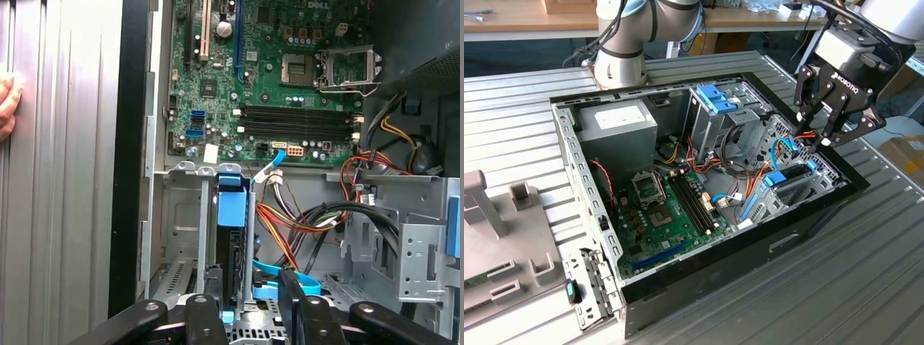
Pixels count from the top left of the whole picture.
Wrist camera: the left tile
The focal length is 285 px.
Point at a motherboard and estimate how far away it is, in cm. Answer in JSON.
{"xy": [273, 108], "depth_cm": 35.1}
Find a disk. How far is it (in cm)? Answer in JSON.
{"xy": [231, 262], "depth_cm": 22.1}
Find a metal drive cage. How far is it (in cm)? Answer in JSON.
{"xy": [180, 216], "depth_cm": 37.1}
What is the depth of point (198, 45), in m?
0.349
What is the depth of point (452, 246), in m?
0.210
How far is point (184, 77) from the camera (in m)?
0.354
